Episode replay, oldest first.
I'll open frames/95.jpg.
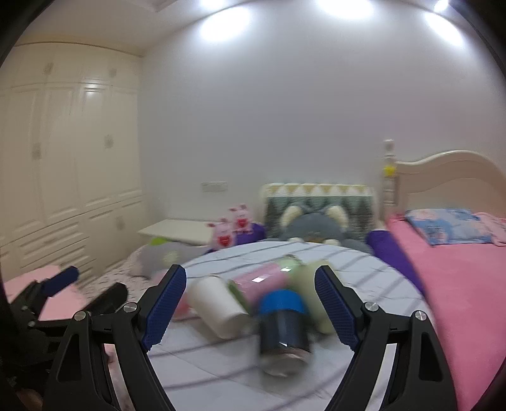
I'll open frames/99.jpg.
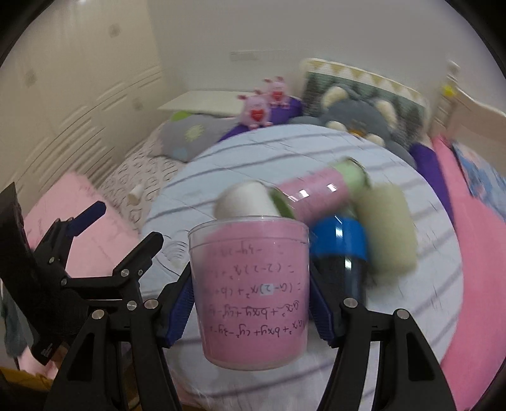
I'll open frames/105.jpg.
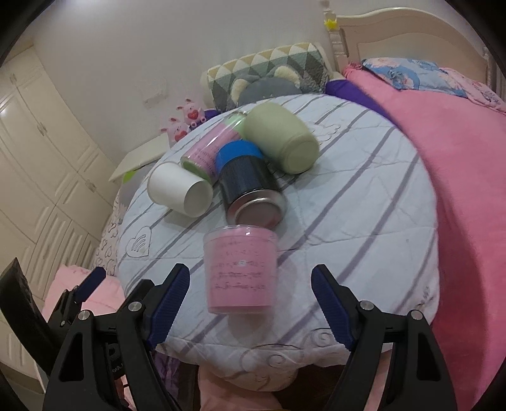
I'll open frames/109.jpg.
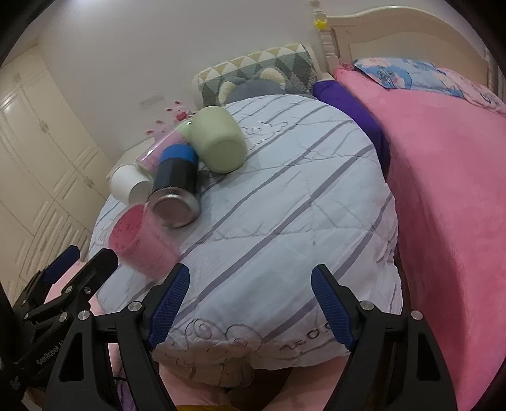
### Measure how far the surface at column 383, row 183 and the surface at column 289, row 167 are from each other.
About 12.1 cm.

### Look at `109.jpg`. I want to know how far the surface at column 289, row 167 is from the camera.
About 22.7 cm.

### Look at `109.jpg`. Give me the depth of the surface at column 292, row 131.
About 27.6 cm.

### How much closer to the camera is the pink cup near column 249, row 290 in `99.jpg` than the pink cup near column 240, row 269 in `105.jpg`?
6.5 cm.

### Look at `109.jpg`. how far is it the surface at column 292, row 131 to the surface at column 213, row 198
About 15.9 cm.

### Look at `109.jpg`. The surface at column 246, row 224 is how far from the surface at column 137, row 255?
About 11.1 cm.

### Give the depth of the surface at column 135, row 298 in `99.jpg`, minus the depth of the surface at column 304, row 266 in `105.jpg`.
-7.1 cm.

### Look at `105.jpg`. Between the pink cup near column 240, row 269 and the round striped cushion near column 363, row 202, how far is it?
About 15.1 cm.

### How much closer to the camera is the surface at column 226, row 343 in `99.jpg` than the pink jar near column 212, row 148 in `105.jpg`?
19.8 cm.

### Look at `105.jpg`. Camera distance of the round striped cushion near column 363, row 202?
About 18.8 cm.

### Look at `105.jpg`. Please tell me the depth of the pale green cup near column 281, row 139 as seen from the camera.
About 21.9 cm.

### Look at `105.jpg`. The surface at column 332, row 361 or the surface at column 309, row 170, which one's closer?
The surface at column 332, row 361.

